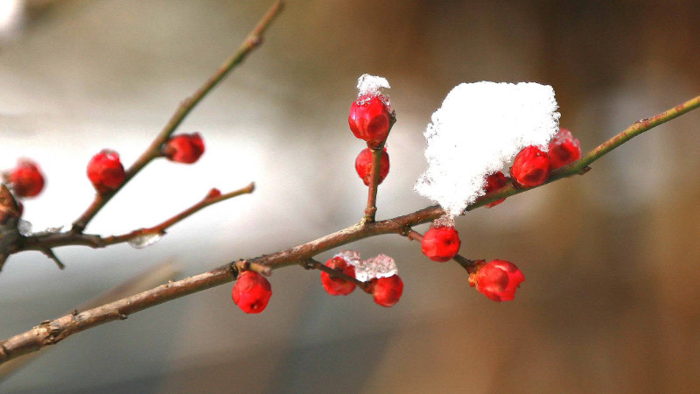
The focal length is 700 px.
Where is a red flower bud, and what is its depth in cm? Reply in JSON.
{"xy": [497, 279], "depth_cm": 13.9}
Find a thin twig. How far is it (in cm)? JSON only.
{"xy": [128, 236], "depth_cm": 13.8}
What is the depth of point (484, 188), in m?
0.135
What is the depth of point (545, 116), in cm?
14.1
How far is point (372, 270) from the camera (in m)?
0.157
